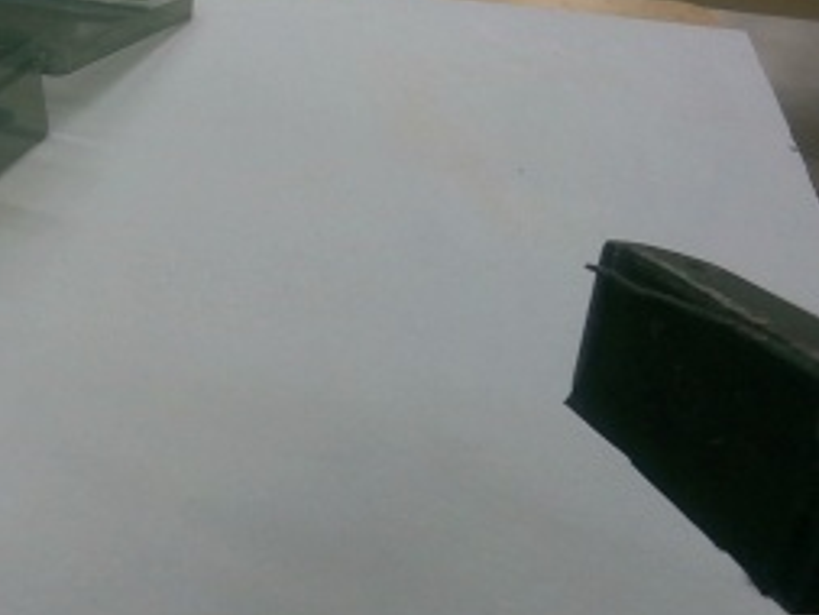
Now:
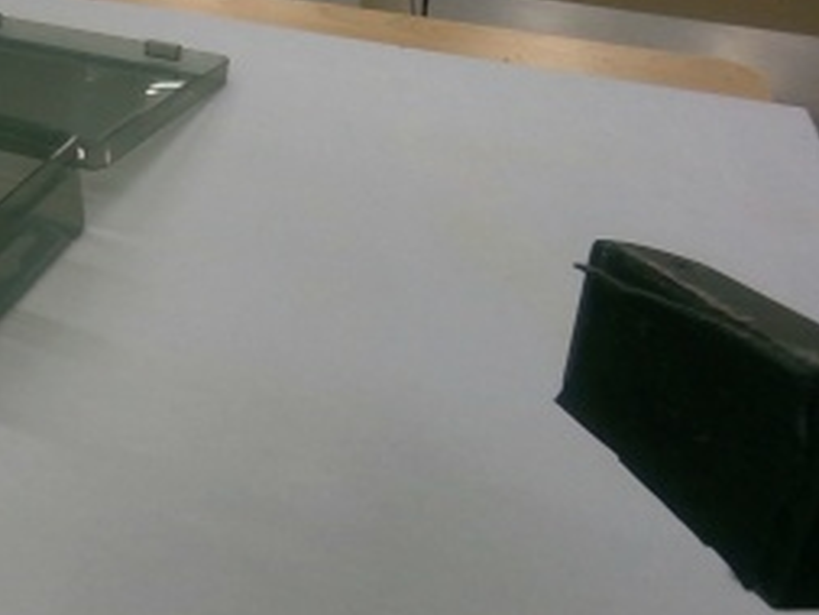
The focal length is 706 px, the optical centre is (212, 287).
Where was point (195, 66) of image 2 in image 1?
[161, 1]
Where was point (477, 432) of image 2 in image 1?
[408, 287]
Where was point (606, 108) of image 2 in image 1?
[556, 33]
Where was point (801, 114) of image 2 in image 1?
[742, 38]
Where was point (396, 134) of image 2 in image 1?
[352, 56]
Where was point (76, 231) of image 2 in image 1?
[40, 135]
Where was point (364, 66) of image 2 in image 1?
[326, 2]
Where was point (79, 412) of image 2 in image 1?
[33, 276]
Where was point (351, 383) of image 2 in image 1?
[292, 251]
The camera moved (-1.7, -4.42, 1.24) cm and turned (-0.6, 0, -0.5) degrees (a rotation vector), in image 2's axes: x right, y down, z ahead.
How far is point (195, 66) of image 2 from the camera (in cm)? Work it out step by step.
Same point in image 1: (161, 1)
Lens distortion: small
With the camera's turn undone = (161, 1) rotated by (0.6, 0, 0.5) degrees = (163, -8)
Parallax in y = -8 - 66 = -74 px
Pixels from centre = -8 - 287 = -295 px
Depth = (focal length · move down - pixels from centre · move ahead) / parallax = (706 · (-4.42) - (-295) · 1.24) / (-74) = (-3120.52 - (-365.8)) / (-74) = -2754.72 / (-74) = 37.2 cm
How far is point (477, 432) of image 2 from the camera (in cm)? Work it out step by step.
Same point in image 1: (408, 287)
Lens distortion: small
With the camera's turn undone = (408, 287) rotated by (0.6, 0, 0.5) degrees = (408, 281)
Parallax in y = 281 - 432 = -151 px
Pixels from centre = 281 - 287 = -6 px
Depth = (focal length · move down - pixels from centre · move ahead) / parallax = (706 · (-4.42) - (-6) · 1.24) / (-151) = (-3120.52 - (-7.44)) / (-151) = -3113.08 / (-151) = 20.6 cm
